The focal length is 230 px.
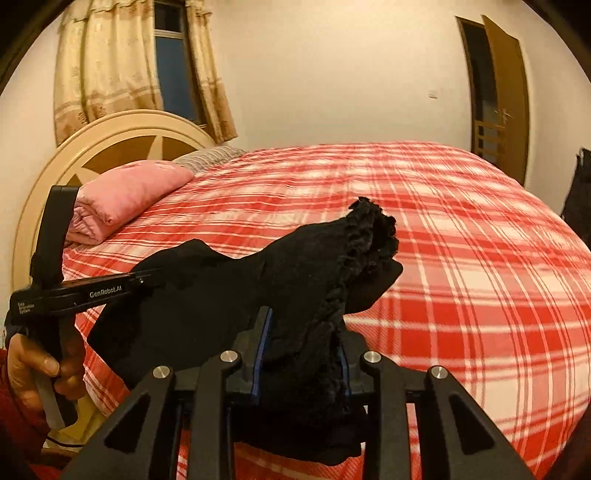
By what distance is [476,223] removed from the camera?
0.354 metres

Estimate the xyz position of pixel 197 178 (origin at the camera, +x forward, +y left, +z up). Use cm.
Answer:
(99.7, 49.1, 37.0)

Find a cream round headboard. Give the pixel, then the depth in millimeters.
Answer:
[122,137], 893 millimeters

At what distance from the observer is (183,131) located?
1.351 metres

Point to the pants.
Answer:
[207, 295]

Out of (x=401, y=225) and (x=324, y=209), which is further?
(x=324, y=209)

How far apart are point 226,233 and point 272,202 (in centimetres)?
16.6

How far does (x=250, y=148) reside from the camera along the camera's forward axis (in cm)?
204.7

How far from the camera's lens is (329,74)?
1.632 metres

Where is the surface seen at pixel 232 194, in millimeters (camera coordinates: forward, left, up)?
(661, 201, 182)

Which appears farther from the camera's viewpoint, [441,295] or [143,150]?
[143,150]

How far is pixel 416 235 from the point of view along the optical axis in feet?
1.138

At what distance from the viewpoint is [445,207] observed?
0.418m

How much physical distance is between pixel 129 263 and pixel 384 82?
234.7 cm

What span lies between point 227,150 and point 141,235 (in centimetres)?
101.2

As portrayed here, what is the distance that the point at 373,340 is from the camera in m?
0.205

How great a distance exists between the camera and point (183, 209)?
0.653 metres

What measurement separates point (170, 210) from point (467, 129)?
2.609 meters

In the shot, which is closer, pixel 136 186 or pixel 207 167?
pixel 136 186
